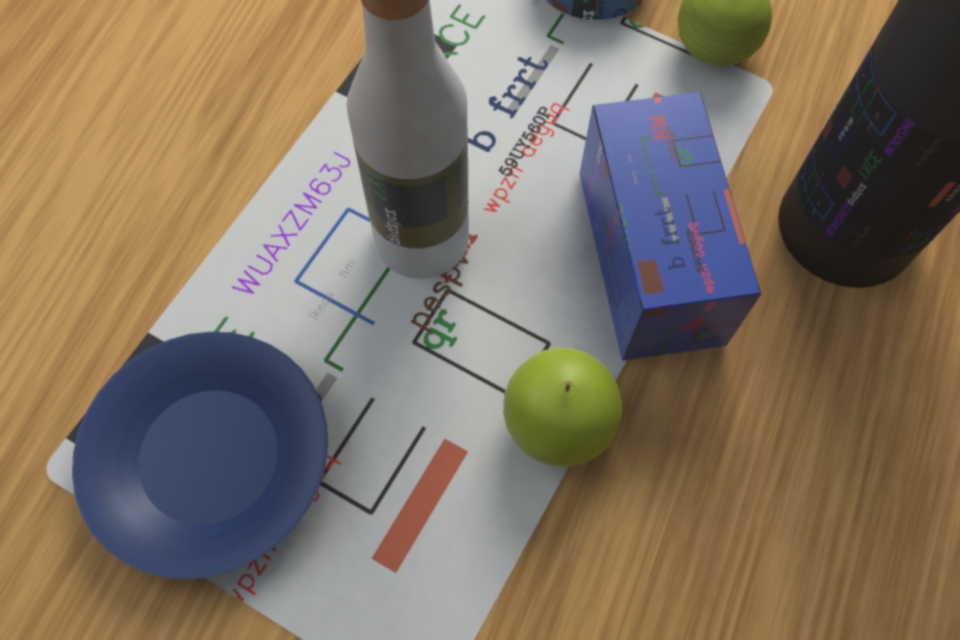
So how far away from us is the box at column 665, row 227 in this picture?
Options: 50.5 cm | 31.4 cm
50.5 cm

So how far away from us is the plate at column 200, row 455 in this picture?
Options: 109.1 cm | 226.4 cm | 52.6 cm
52.6 cm

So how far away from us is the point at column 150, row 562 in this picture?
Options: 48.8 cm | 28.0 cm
48.8 cm

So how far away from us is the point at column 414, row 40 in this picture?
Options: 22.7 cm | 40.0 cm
40.0 cm

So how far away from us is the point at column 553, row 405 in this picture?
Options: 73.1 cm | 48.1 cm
48.1 cm

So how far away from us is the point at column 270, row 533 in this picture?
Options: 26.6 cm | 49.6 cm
49.6 cm

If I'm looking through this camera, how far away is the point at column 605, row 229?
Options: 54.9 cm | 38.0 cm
54.9 cm

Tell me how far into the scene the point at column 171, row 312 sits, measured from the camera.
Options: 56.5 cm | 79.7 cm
56.5 cm

